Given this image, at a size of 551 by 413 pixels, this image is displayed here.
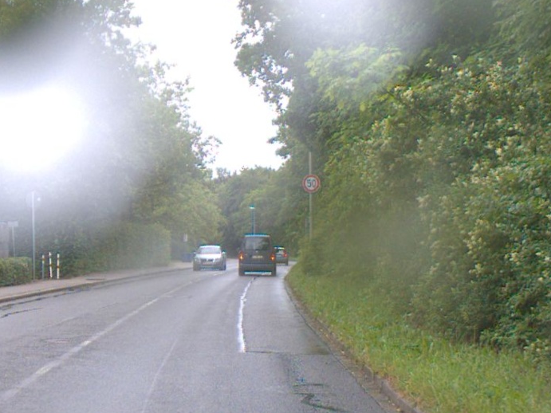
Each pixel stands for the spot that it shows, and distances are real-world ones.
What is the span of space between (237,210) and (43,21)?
47.2 ft

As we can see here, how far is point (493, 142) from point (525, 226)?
2.42 meters

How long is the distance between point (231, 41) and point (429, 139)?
17219 mm

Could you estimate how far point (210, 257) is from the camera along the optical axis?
7670 cm

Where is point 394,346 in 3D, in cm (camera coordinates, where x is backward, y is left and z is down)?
(-1462, -134, 151)

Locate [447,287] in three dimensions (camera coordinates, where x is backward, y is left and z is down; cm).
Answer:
(-1449, -193, 87)

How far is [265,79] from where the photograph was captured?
108 ft

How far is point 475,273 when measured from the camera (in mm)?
13982

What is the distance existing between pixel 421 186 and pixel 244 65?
51.7ft

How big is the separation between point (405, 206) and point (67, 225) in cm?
3842

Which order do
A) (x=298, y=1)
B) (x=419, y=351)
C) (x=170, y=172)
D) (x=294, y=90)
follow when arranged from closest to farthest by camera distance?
1. (x=419, y=351)
2. (x=298, y=1)
3. (x=294, y=90)
4. (x=170, y=172)

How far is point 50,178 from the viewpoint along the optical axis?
2195 inches

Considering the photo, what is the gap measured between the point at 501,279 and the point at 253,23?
19.5 metres

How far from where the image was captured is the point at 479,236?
1333cm

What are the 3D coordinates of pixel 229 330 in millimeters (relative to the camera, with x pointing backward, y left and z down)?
(-20817, 757, 1915)

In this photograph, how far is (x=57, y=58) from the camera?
5679 centimetres

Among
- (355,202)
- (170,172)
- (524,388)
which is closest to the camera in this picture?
(524,388)

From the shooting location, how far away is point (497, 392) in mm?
9871

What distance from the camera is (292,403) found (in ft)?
39.0

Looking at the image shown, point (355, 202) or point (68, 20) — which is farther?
point (68, 20)

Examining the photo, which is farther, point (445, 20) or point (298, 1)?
point (298, 1)

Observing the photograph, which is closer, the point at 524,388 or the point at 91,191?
the point at 524,388

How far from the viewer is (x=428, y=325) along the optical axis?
52.2 feet
